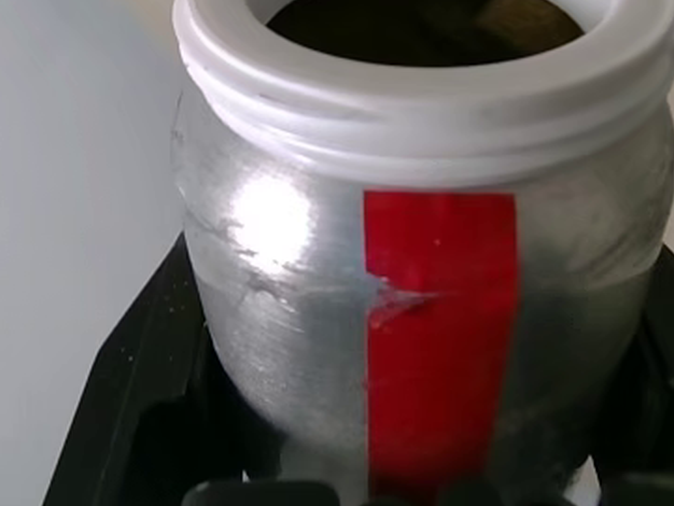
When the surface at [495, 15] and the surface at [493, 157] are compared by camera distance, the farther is the surface at [495, 15].
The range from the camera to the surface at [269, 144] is 6.5 centimeters.
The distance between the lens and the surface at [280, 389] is 7.7 centimeters.
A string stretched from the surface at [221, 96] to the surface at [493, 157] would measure 2.5 centimeters.
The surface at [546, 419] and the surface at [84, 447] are 4.7 centimeters apart.
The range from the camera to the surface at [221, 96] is 6.6 centimeters.
